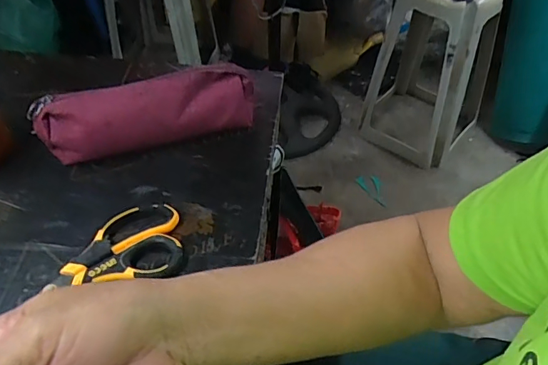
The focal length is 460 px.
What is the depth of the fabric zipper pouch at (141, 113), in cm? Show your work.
Opposite edges: (33, 133), (253, 91)
Real size ≈ 25.0 cm
Size in the image = √((253 − 33)² + (133 − 91)²) = 224 px
Depth = focal length × real size / size in the image = 460 × 25.0 / 224 = 51.3 cm
